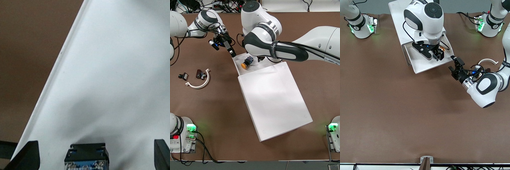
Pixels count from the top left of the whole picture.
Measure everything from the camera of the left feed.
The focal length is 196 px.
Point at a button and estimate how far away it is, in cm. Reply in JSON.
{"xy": [86, 168], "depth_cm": 18.4}
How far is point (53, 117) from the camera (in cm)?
20.7
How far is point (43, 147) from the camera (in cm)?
20.7
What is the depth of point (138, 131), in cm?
21.8
